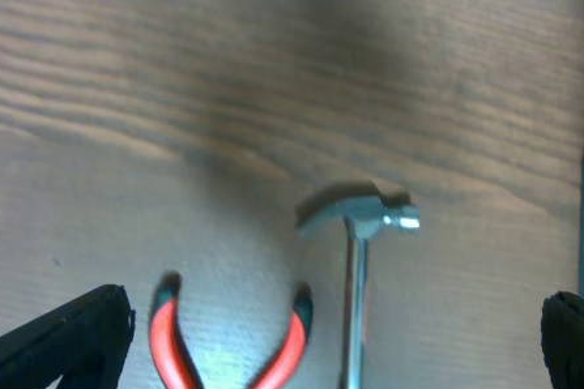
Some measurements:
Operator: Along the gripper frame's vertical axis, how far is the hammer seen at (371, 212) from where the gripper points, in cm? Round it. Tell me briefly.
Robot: Move 6 centimetres down.
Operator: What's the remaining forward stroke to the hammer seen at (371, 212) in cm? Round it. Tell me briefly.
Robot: Roughly 13 centimetres.
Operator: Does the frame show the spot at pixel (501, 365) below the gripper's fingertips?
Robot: Yes.
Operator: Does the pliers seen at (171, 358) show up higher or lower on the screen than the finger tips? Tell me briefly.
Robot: In the picture, the pliers seen at (171, 358) appears lower than the finger tips.
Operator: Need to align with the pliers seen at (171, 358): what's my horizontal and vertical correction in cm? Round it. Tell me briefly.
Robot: Go 8 centimetres to the left and 11 centimetres down.
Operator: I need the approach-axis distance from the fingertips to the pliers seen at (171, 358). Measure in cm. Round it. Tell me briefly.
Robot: Around 7 centimetres to go.
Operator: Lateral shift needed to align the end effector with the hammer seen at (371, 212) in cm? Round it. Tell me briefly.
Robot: My estimate is 2 centimetres to the right.
